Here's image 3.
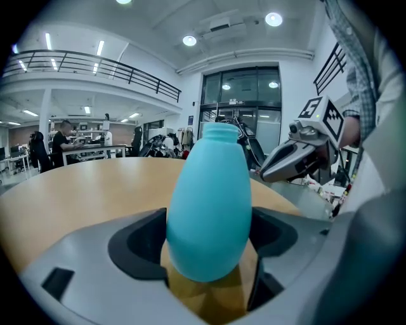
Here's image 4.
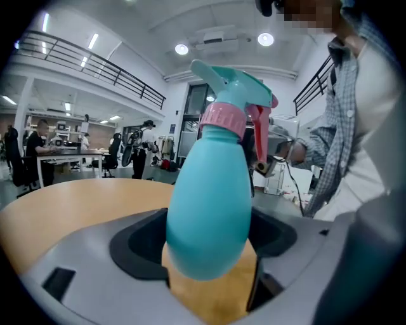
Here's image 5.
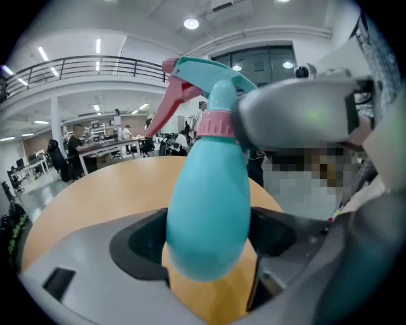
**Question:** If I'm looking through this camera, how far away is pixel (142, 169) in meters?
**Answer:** 0.5

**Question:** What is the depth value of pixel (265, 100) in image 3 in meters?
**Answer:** 2.7

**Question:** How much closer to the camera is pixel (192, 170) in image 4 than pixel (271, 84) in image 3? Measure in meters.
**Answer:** 2.4

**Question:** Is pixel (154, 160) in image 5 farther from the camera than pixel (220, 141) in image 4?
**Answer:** Yes

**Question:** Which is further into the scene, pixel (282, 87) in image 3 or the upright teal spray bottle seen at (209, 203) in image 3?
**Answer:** pixel (282, 87) in image 3

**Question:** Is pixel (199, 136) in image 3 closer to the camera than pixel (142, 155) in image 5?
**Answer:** No

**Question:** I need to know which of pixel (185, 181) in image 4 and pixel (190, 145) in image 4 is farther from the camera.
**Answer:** pixel (190, 145) in image 4

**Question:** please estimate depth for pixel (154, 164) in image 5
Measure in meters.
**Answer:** 0.5

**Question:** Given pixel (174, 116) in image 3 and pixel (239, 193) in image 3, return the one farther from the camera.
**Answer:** pixel (174, 116) in image 3

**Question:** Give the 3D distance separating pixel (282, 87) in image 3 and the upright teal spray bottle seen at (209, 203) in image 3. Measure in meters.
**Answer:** 4.2

